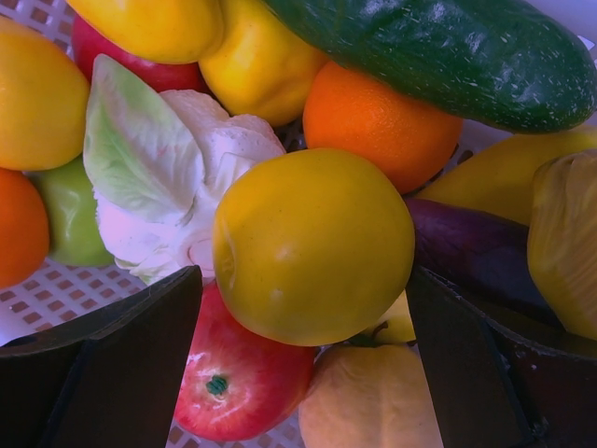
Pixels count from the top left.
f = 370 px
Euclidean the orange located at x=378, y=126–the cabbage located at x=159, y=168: 0.091 m
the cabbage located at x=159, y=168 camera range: 0.151 m
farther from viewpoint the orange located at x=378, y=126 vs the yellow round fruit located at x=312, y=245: The orange
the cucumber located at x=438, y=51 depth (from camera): 0.109 m
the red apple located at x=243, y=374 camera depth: 0.153 m
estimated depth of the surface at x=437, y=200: 0.174 m
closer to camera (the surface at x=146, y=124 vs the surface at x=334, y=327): The surface at x=334, y=327
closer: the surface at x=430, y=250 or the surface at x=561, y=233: The surface at x=561, y=233
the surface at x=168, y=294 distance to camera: 0.115 m
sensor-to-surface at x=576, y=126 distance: 0.124 m
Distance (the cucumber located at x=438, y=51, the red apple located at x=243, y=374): 0.139 m
